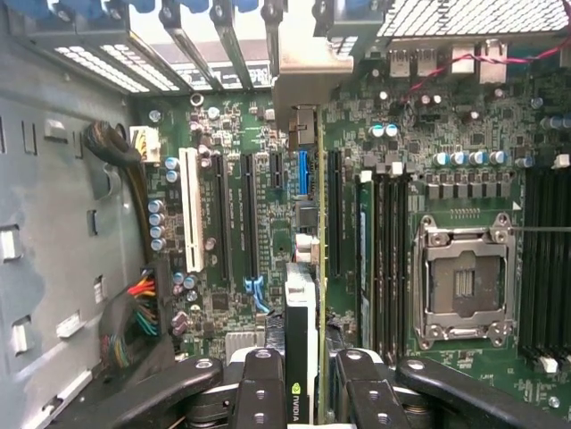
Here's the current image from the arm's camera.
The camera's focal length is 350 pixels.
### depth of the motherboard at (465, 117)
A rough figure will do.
It's about 24 cm away.

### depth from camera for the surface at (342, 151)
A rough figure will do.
Maybe 25 cm.

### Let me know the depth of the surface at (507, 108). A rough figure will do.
It's about 25 cm away.

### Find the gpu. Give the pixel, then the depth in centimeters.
(302, 313), 13 cm

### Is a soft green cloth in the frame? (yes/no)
no

